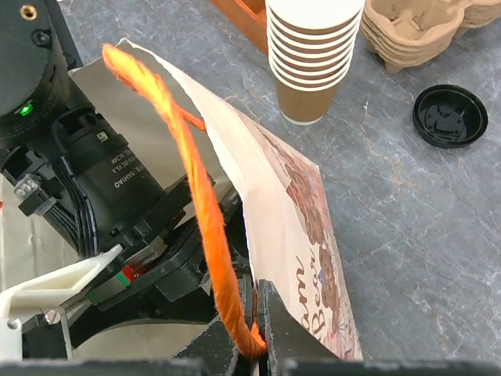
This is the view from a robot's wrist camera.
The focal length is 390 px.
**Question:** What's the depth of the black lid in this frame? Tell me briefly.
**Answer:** The range from the camera to the black lid is 19.6 inches.

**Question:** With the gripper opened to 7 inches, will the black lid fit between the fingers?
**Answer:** yes

